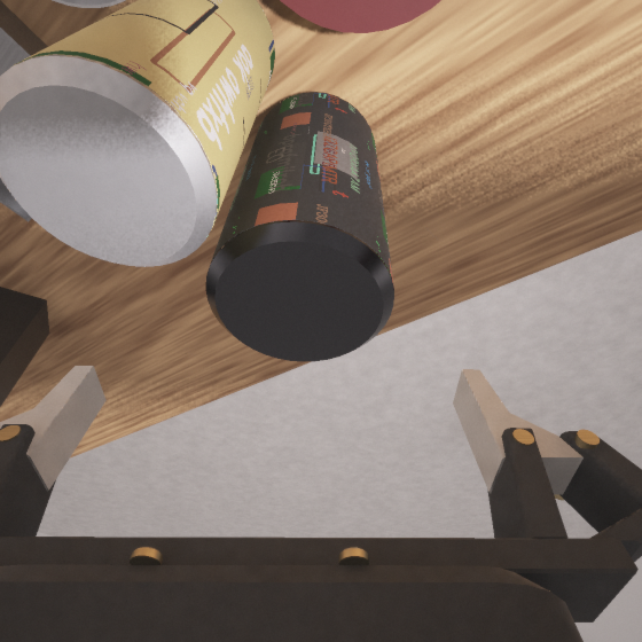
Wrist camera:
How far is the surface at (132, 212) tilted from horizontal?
Approx. 0 degrees.
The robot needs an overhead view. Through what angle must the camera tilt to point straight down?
Approx. 47 degrees.
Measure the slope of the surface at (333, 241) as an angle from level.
Approx. 44 degrees.
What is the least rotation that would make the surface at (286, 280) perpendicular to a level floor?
Approx. 90 degrees.
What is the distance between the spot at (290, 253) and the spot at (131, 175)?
Approx. 47 mm.
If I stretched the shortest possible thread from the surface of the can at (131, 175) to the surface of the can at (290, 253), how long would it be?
Approx. 8 mm.
